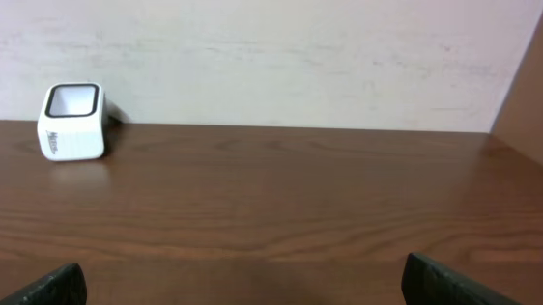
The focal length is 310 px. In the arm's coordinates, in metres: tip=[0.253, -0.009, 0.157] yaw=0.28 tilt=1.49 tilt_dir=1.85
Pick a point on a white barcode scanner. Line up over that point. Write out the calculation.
White barcode scanner: pixel (72, 120)
Going straight down, the gripper lands: below the image
Offset right in the image ≈ -0.240 m
Offset up in the image ≈ 0.362 m
Image right, in the arm's axes = (cos(yaw), sin(yaw)) = (cos(0.28), sin(0.28)) = (0.961, 0.276)
Image up, in the arm's axes = (-sin(yaw), cos(yaw)) = (-0.276, 0.961)
Move = offset right * image right + offset up * image up = -0.240 * (0.961, 0.276) + 0.362 * (-0.276, 0.961) = (-0.331, 0.282) m
New position = tip + move = (0.253, -0.009) + (-0.331, 0.282) = (-0.078, 0.273) m
Length of the move = sqrt((-0.331)^2 + 0.282^2) = 0.435 m
Lined up before the move (within 0.02 m)? 0.435 >= 0.02, so no
